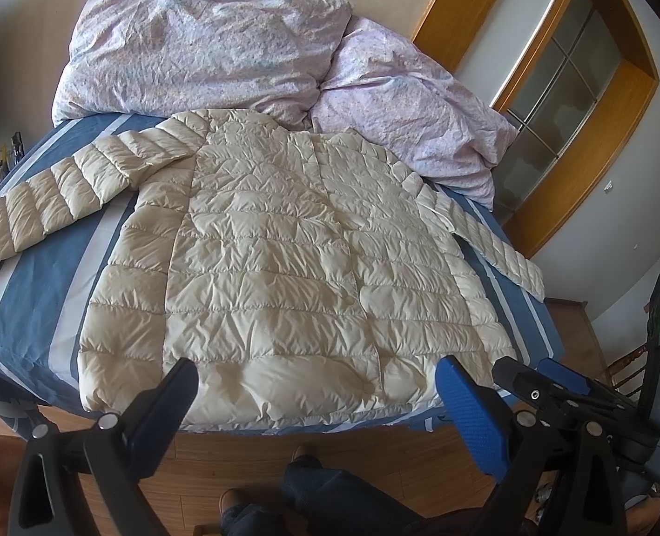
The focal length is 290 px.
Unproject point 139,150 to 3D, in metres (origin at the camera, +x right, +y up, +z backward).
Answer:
(-0.276, 0.177, -0.327)

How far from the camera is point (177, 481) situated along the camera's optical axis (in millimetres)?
623

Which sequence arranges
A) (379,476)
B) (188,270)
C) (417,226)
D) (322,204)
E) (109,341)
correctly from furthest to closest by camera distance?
(379,476), (417,226), (322,204), (188,270), (109,341)

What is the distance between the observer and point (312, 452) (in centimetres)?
83.2

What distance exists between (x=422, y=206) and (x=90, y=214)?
0.563 m

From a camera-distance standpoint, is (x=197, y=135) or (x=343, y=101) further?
(x=343, y=101)

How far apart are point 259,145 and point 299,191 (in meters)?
0.139

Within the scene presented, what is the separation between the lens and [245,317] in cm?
23.8

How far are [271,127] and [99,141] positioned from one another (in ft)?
1.057

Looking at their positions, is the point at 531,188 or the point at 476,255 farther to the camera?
the point at 531,188

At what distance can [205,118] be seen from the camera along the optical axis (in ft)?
1.448

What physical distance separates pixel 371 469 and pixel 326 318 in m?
0.897

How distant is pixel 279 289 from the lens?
27.2 centimetres

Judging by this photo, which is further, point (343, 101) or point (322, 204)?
point (343, 101)

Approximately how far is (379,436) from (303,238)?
0.925 meters

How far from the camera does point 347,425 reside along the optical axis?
0.842ft

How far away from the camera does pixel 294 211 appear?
36.1cm

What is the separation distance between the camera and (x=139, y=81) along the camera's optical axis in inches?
15.38

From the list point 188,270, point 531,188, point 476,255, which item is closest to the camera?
point 188,270

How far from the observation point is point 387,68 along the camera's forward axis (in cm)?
53.1

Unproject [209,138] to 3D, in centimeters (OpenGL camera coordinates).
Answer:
(-20.0, 22.2, -42.0)

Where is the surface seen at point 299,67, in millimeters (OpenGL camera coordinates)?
(-60, 427, -500)

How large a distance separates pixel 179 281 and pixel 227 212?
0.371ft
